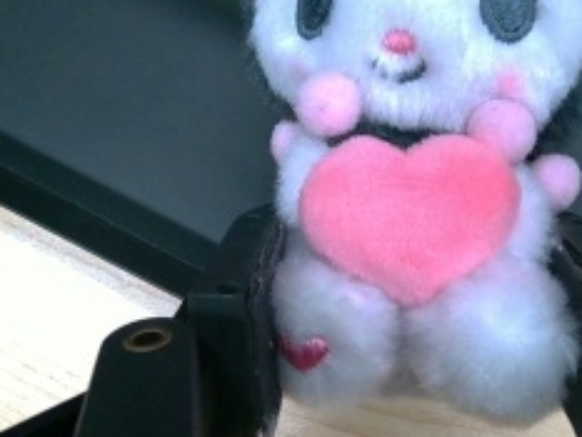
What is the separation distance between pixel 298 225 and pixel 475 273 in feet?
0.093

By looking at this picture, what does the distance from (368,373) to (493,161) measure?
0.114ft

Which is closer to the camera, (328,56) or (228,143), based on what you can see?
(328,56)

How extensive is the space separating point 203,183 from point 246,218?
0.049 metres

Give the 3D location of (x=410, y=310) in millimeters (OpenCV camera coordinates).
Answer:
(17, 13, 74)

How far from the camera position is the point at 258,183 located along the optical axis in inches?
5.69

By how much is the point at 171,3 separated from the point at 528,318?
0.407ft

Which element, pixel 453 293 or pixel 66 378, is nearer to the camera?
pixel 453 293

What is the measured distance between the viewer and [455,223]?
7.2 centimetres

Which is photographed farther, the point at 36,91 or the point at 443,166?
the point at 36,91

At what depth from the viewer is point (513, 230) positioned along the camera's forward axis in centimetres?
7.6

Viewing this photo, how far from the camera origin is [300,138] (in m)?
0.089

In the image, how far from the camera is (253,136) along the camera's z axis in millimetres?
146

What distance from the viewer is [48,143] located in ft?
0.500

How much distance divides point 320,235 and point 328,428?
8.2 centimetres

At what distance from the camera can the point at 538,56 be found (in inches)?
2.91

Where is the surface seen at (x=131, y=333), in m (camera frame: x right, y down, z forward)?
(-0.020, 0.015, 0.074)

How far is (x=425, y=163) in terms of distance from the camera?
74 millimetres

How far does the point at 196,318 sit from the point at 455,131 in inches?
1.80

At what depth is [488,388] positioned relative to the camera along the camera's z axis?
0.069m

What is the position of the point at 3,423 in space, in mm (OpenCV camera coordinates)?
(-74, 54, 152)
